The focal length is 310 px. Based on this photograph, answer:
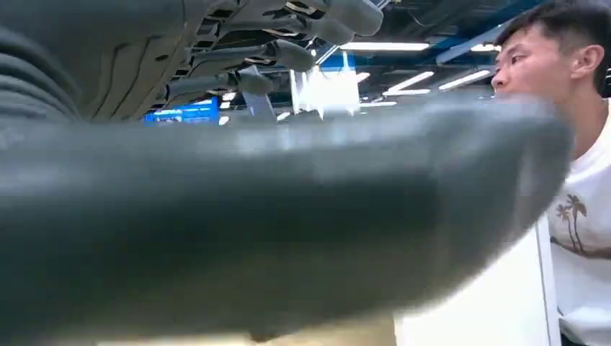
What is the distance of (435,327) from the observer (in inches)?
11.96

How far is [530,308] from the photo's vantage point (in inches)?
13.39

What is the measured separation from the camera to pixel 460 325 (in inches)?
12.32
